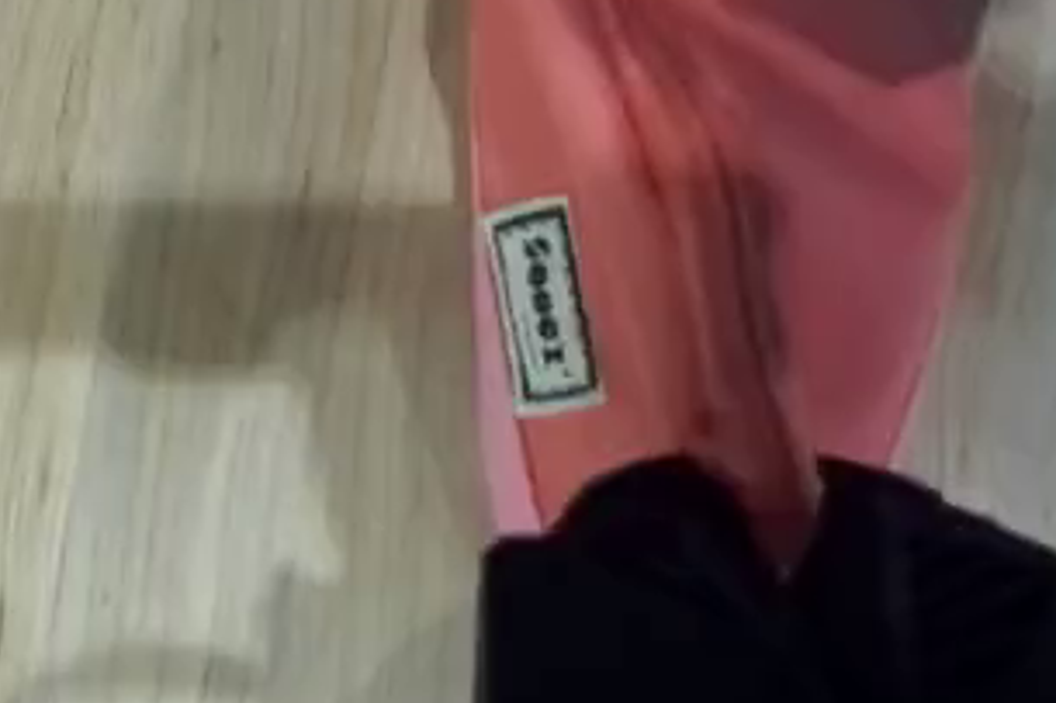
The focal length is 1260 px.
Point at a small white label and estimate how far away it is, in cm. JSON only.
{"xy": [531, 233], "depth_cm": 20.0}
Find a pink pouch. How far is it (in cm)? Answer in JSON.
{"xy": [721, 50], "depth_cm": 20.1}
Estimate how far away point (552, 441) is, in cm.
20.4
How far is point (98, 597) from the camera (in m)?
0.248
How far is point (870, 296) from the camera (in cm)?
21.4
